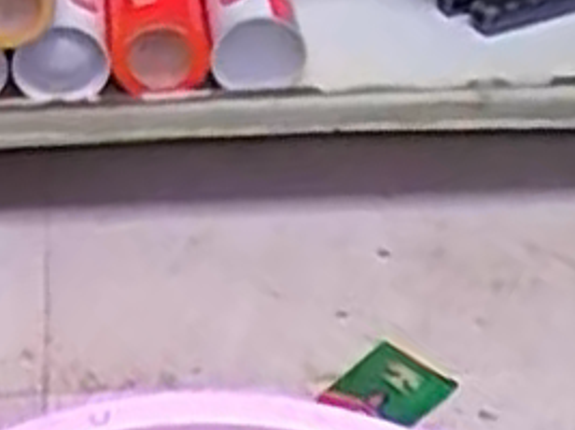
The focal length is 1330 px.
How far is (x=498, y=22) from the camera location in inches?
38.04

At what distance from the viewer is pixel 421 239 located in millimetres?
970

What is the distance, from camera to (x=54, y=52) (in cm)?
84.8

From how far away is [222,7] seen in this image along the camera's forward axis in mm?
868

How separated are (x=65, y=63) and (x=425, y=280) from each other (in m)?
0.297

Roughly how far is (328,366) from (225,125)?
0.561 feet

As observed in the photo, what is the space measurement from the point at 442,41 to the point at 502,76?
0.058 metres

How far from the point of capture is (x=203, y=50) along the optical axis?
0.861m

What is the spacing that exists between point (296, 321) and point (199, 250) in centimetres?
10.7

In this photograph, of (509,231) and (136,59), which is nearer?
(136,59)

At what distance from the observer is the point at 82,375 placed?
2.749 ft

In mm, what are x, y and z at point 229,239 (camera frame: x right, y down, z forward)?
(-42, 18, 973)

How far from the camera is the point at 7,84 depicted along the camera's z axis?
850mm

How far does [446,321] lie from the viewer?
3.068 feet

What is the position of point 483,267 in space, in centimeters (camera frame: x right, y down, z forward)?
(13.7, 3.7, 95.5)

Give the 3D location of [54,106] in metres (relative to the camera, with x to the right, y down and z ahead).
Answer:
(-0.151, -0.071, 0.857)

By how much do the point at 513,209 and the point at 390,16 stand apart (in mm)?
175

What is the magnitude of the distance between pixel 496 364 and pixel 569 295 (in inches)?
2.80

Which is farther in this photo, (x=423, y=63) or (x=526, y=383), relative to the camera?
(x=423, y=63)

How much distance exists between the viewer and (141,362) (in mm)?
843

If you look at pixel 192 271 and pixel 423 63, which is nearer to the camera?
pixel 192 271
